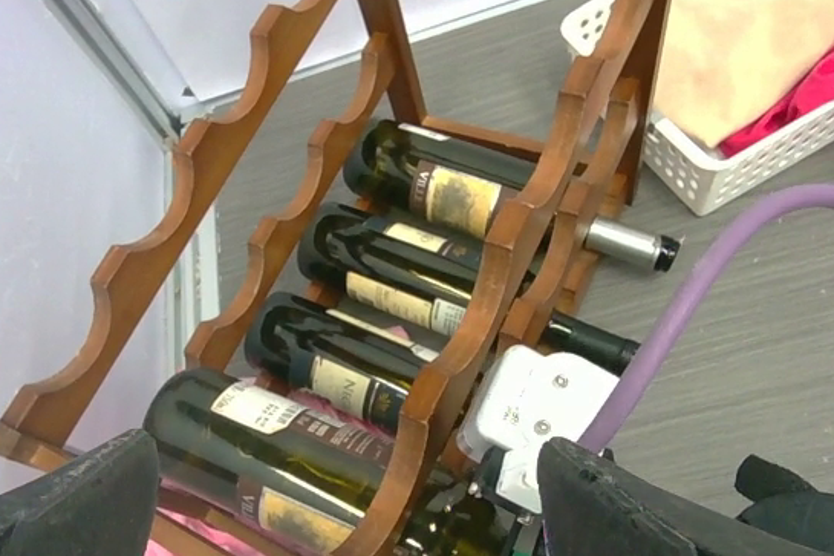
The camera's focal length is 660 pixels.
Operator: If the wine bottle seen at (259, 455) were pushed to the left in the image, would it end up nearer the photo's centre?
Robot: No
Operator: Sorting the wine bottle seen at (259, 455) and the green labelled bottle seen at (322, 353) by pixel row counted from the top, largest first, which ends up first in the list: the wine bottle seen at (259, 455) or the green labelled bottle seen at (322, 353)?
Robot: The wine bottle
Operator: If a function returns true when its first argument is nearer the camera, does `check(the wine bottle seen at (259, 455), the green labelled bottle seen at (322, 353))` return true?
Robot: Yes
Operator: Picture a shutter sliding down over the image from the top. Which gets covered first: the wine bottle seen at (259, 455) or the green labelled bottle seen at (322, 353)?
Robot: The green labelled bottle
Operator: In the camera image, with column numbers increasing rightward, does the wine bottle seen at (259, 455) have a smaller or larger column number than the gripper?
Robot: Smaller
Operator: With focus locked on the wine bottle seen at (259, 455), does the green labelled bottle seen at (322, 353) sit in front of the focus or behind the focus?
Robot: Behind the focus
